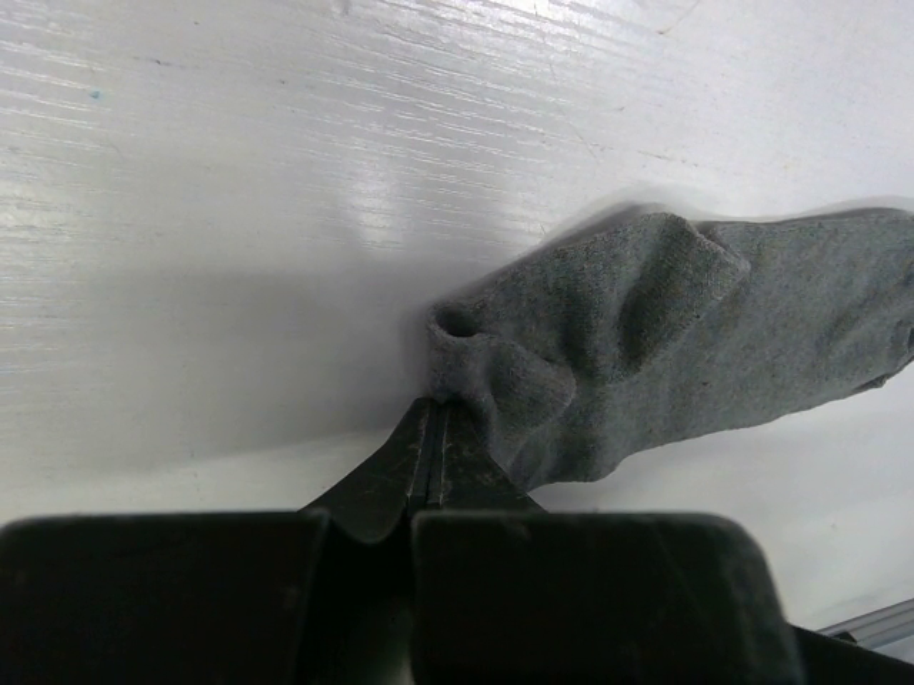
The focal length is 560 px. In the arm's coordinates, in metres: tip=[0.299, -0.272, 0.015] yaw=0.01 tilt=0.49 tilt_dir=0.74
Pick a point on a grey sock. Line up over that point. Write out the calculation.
Grey sock: at (654, 328)
Spot straight below the gripper: (434, 403)
Gap right in the image ≈ 0.059 m
Gap up in the image ≈ 0.017 m
Image right, in the arm's axes = (cos(yaw), sin(yaw)) = (cos(0.01), sin(0.01)) = (1.000, 0.010)
Image up, in the arm's axes = (-sin(yaw), cos(yaw)) = (-0.010, 1.000)
Move = gap right * image right + gap up * image up = 0.059 * (1.000, 0.010) + 0.017 * (-0.010, 1.000) = (0.059, 0.018) m
New position = tip + move = (0.299, -0.272) + (0.059, 0.018) = (0.358, -0.254) m
Length of the move = sqrt(0.059^2 + 0.018^2) = 0.062 m
Lined up before moving (within 0.02 m)? 0.062 >= 0.02, so no
